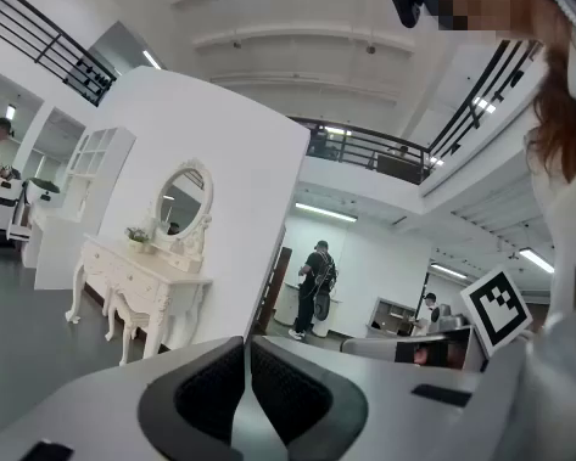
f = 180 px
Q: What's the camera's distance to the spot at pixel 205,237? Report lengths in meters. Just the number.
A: 1.223
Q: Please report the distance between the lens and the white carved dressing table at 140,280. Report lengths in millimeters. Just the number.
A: 730
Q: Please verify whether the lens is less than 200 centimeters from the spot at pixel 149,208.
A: yes
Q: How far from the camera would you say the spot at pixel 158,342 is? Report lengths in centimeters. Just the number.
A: 68.8
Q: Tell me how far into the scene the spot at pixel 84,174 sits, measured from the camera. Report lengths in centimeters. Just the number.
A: 125.9
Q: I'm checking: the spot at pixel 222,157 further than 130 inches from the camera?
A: no
